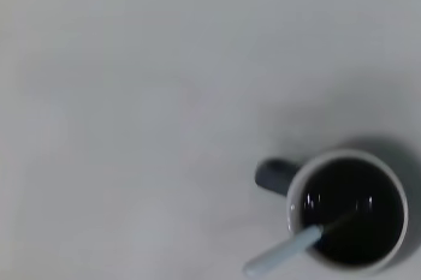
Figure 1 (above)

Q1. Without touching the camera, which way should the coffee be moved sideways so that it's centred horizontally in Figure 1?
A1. left

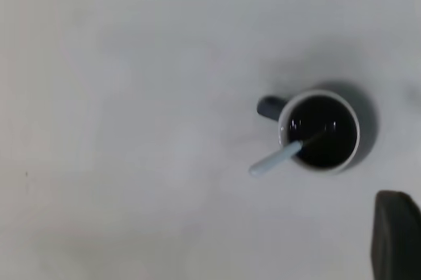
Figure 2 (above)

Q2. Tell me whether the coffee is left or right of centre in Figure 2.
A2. right

